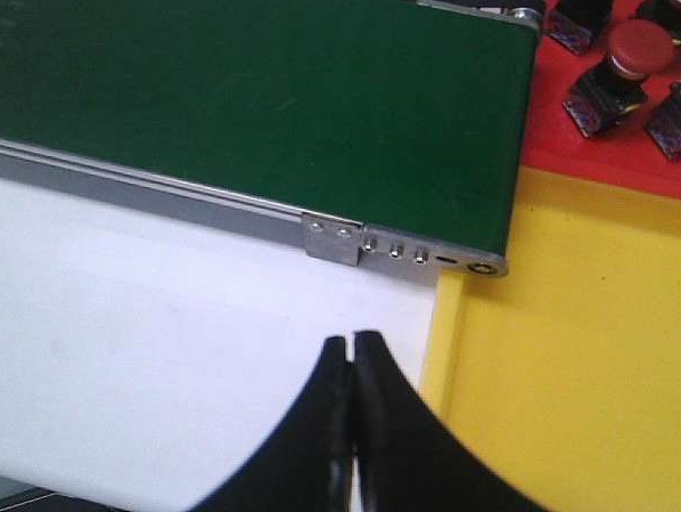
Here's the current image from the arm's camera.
The left-right offset of the yellow tray at (571, 366) with respect to the end effector is 12.9 centimetres to the right.
The left/right displacement of the red tray at (621, 155) relative to the tool tip is 18.3 centimetres to the right.
The sideways correction needed to align the end effector with the metal bracket at (330, 237) is 1.4 centimetres to the left.
Along where the gripper points, the separation between its tips and the red tray at (621, 155) is 28.6 centimetres.
